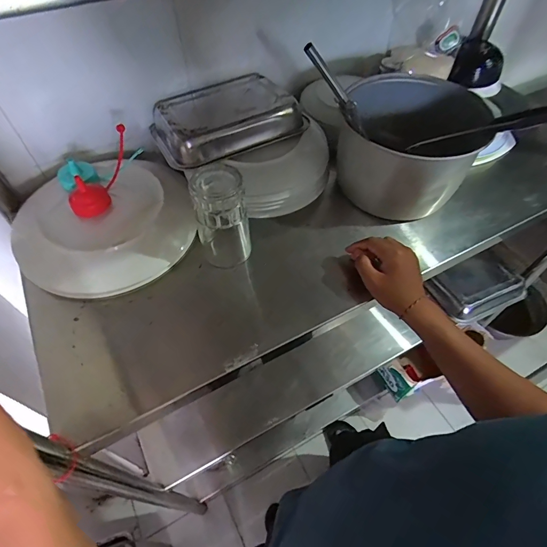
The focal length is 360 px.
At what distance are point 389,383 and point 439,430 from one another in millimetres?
391

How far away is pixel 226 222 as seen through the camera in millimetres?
499

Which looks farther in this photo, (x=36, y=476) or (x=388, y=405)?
(x=388, y=405)

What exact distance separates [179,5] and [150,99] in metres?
0.16

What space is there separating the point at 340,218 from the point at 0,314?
69.8 cm

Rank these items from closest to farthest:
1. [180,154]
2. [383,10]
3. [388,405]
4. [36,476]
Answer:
[36,476], [180,154], [383,10], [388,405]

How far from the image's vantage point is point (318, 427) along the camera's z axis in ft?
4.46

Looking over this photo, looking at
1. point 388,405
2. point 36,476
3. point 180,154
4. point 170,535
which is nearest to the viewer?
point 36,476

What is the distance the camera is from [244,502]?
50.15 inches

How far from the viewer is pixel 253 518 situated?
49.94 inches

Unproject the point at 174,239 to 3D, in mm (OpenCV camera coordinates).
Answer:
(-155, -53, 564)

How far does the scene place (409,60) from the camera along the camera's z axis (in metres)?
0.82

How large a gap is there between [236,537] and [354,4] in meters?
1.64

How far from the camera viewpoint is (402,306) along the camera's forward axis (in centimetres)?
50.9

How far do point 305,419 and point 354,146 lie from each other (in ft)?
3.54

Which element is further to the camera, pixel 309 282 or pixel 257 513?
pixel 257 513

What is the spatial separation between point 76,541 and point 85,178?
0.49 m

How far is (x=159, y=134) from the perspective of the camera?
64.4 cm

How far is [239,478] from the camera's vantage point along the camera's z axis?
1273mm

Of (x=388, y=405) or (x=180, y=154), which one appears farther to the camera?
(x=388, y=405)

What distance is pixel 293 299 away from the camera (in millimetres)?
619

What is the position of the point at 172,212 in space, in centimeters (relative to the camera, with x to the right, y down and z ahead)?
(-16.7, -10.0, 59.6)

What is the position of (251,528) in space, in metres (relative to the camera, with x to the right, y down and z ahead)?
(-0.077, 0.885, 1.254)
